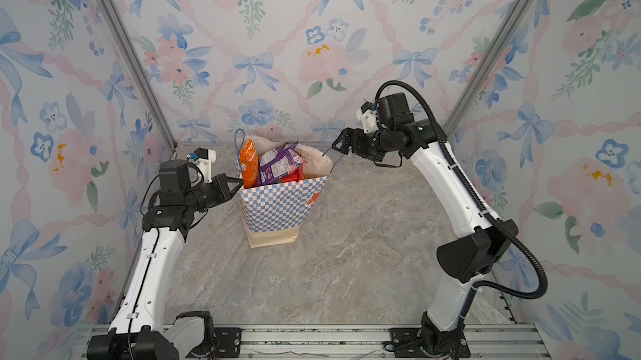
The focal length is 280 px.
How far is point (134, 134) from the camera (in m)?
0.989
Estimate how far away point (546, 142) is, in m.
0.757
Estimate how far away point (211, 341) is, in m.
0.682
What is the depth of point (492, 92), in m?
0.957
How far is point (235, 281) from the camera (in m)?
0.861
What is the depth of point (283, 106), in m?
1.133
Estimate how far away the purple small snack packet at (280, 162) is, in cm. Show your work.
True size ≈ 14.0 cm
Endpoints: (260, 172), (301, 153)
Size in the image = √((301 − 260)² + (172 − 153)²) = 45 px
Depth = focal length × true size ÷ size in the image = 280 × 14.0 ÷ 45 = 87.1 cm
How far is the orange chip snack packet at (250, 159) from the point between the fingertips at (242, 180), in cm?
10.0
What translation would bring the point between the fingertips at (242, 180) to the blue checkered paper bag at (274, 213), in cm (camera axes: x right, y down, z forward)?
8.5, 9.7, 5.0
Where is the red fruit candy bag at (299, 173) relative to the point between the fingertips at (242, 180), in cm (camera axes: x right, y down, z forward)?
15.6, -1.9, 3.8
